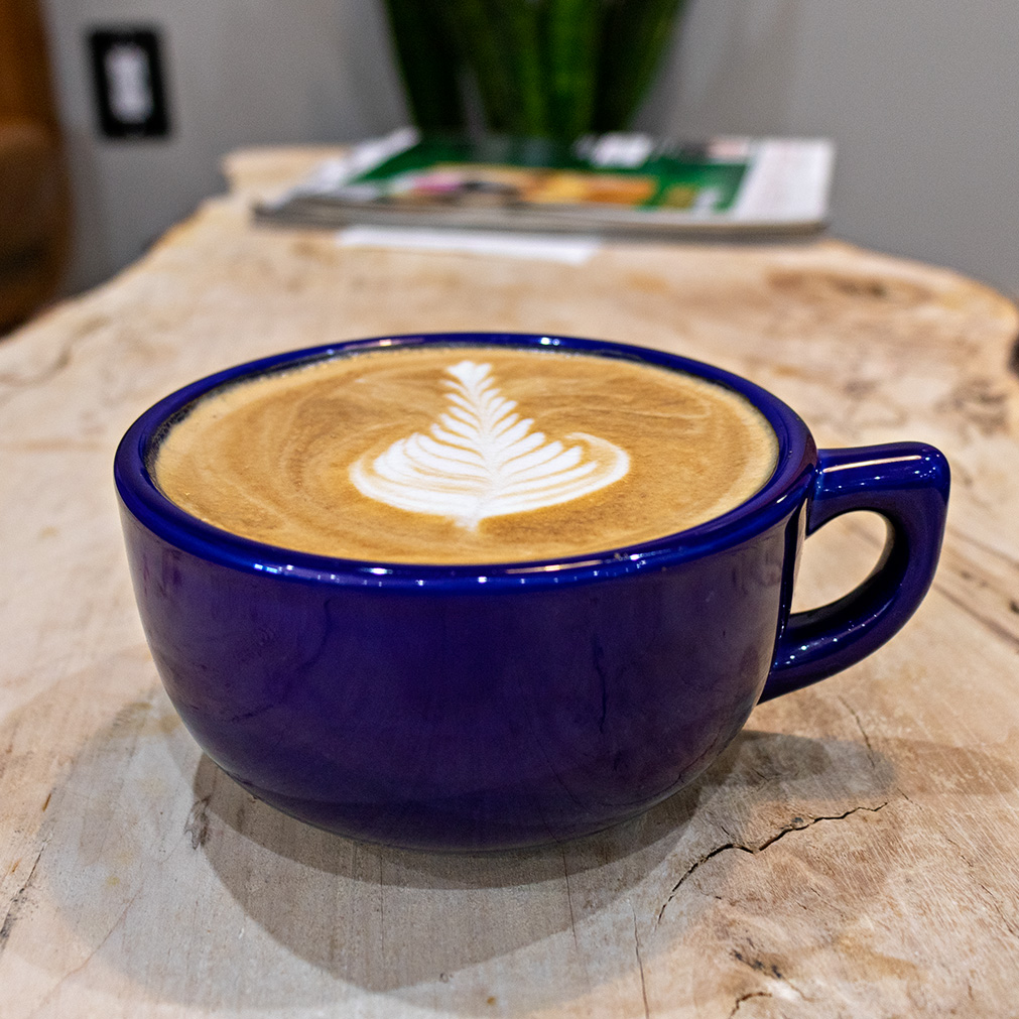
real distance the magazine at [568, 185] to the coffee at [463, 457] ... 46 centimetres
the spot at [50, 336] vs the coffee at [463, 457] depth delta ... 26 centimetres
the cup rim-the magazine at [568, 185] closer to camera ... the cup rim
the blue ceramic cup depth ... 25 centimetres
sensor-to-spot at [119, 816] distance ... 30 centimetres
